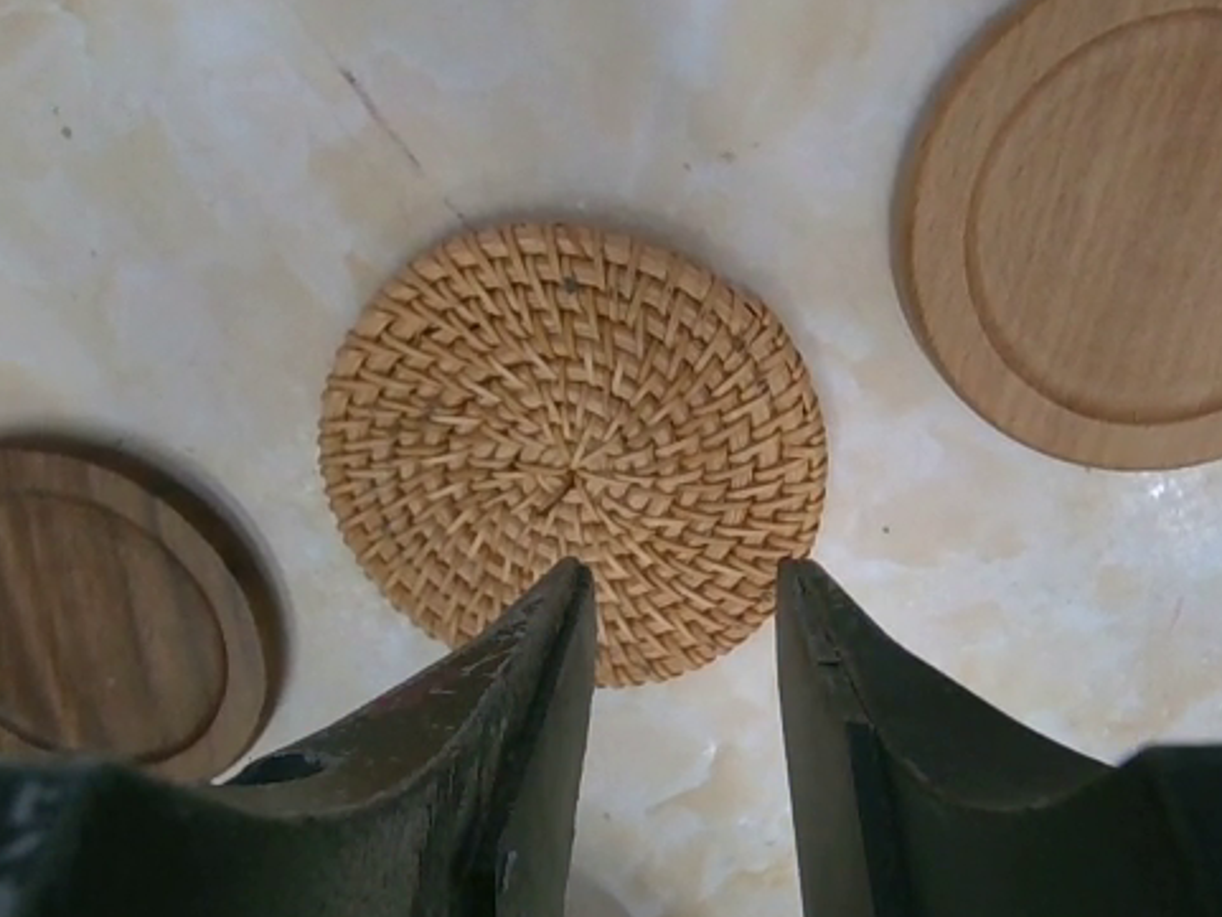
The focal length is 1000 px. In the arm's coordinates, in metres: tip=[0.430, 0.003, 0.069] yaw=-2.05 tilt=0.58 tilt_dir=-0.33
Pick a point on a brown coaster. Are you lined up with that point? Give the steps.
Brown coaster: at (1177, 181)
Where the gripper would land: (713, 484)
Error right in the image ~ 0.079 m
Error up in the image ~ 0.058 m
Image right, in the arm's axes = (cos(yaw), sin(yaw)) = (cos(-2.05), sin(-2.05)) = (-0.461, -0.887)
Image up, in the arm's axes = (-sin(yaw), cos(yaw)) = (0.887, -0.461)
Move = error right * image right + error up * image up = 0.079 * (-0.461, -0.887) + 0.058 * (0.887, -0.461) = (0.015, -0.097) m
Goal = tip + move = (0.430, 0.003) + (0.015, -0.097) = (0.445, -0.094) m
Distance to move = sqrt(0.015**2 + (-0.097)**2) = 0.098 m
Lined up (within 0.02 m)? 0.098 >= 0.02, so no
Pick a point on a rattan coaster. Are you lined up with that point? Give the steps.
Rattan coaster: at (550, 392)
Where the gripper would land: (713, 484)
Error right in the image ~ -0.031 m
Error up in the image ~ 0.018 m
Image right, in the arm's axes = (cos(yaw), sin(yaw)) = (cos(-2.05), sin(-2.05)) = (-0.461, -0.887)
Image up, in the arm's axes = (-sin(yaw), cos(yaw)) = (0.887, -0.461)
Move = error right * image right + error up * image up = -0.031 * (-0.461, -0.887) + 0.018 * (0.887, -0.461) = (0.030, 0.019) m
Goal = tip + move = (0.430, 0.003) + (0.030, 0.019) = (0.460, 0.022) m
Distance to move = sqrt(0.030**2 + 0.019**2) = 0.036 m
Lined up (within 0.02 m)? 0.036 >= 0.02, so no
